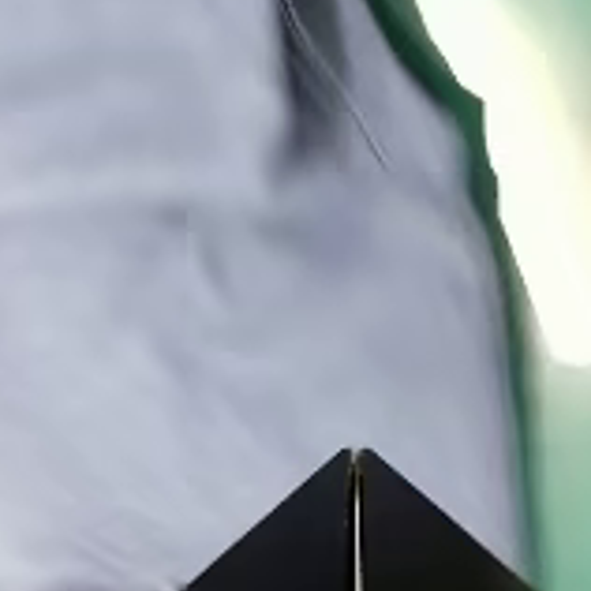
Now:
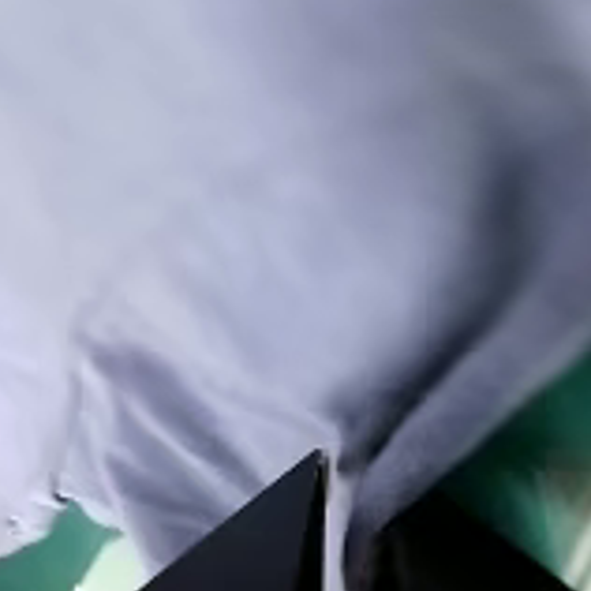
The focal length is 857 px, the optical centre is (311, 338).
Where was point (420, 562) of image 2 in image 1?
on the gripper
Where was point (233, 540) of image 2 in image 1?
on the gripper
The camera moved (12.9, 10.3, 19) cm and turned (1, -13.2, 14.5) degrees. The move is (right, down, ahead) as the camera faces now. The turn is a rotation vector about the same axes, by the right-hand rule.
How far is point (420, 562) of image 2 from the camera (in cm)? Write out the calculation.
Same point in image 1: it moves with the camera, so can't triangulate
Depth by eye ≈ 11.9 cm
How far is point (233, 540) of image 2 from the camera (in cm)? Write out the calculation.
Same point in image 1: it moves with the camera, so can't triangulate
Depth by eye ≈ 12.3 cm
